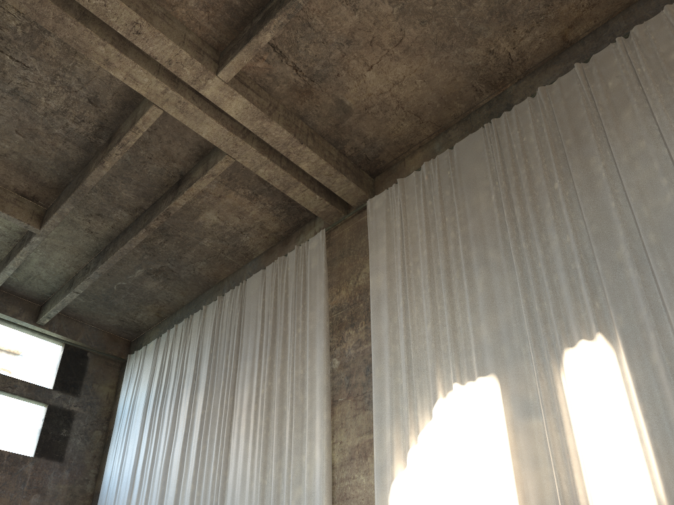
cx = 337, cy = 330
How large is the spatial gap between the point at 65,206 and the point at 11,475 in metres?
6.59

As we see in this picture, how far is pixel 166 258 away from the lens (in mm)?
13278

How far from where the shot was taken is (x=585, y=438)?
20.4 ft

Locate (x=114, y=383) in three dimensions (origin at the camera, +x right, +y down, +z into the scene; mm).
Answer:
(-6200, 1459, 16098)

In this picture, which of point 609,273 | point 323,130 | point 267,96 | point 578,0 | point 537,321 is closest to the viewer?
point 609,273

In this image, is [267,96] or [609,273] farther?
[267,96]

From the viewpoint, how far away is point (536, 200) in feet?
26.1

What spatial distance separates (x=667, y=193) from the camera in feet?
21.8

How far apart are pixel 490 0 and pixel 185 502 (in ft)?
32.7

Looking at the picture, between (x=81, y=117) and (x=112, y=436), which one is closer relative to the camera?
(x=81, y=117)

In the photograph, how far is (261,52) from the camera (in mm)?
8892

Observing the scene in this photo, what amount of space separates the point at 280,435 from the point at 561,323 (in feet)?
16.7

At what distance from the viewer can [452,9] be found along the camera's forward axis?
832 cm

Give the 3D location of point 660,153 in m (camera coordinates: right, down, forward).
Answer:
(3.84, -2.10, 6.86)

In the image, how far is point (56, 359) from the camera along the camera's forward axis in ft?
134

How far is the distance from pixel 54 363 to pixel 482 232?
39.1m

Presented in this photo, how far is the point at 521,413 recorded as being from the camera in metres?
6.86

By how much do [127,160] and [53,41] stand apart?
2.37m

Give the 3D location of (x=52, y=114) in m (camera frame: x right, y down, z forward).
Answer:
(-4.85, -3.70, 9.88)

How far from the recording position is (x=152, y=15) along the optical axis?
8064 millimetres

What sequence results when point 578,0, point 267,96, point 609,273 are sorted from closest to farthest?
point 609,273
point 578,0
point 267,96

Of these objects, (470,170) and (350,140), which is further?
(350,140)

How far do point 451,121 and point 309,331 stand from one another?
14.5 ft
